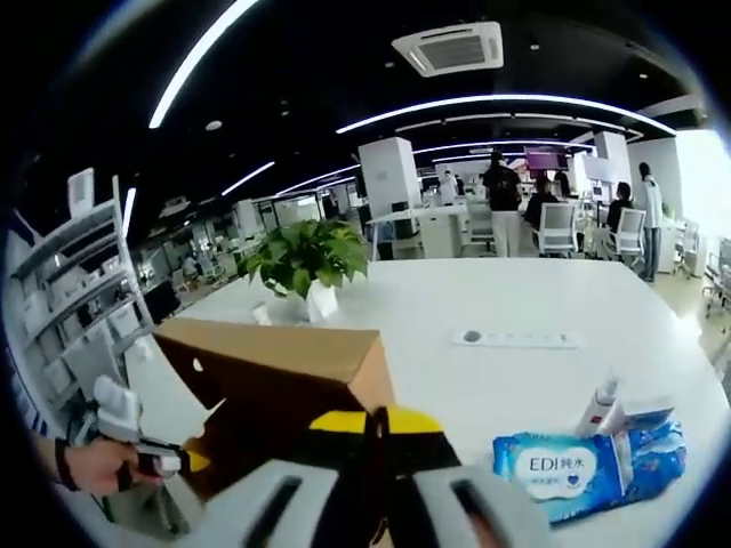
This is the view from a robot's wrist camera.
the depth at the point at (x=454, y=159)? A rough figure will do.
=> 5.4 meters from the camera.
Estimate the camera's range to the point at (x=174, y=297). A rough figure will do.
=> I'd say 2.0 meters.
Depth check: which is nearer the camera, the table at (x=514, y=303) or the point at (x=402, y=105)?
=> The table at (x=514, y=303) is closest.
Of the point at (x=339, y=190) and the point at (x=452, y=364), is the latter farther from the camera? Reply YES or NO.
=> NO
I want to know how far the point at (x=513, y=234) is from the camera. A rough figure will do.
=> That's 2.4 meters.
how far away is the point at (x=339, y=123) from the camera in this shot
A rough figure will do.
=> Depth: 3.6 meters.
